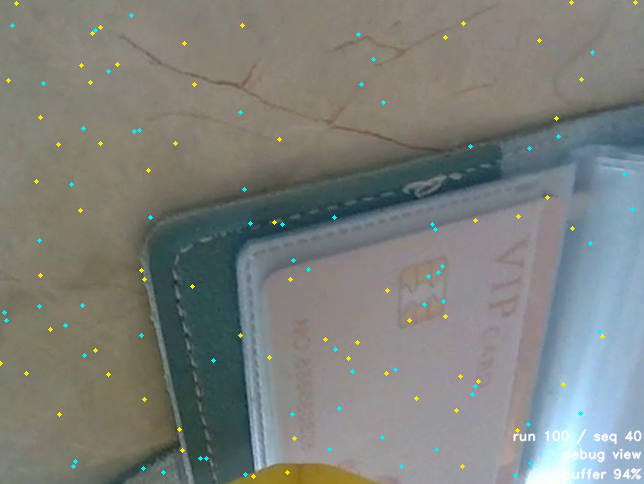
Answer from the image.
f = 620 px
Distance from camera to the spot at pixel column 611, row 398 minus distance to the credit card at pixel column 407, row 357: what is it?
About 2.3 centimeters
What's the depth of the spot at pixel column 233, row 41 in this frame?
About 7.7 centimeters
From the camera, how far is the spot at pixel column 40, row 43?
About 6.7 centimeters
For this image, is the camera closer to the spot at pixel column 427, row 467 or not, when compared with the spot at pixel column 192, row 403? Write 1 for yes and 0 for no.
0
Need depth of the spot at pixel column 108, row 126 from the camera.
About 7.4 centimeters
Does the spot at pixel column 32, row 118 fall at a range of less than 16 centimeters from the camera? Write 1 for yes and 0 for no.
1
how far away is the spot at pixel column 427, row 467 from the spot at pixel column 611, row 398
About 4.0 centimeters
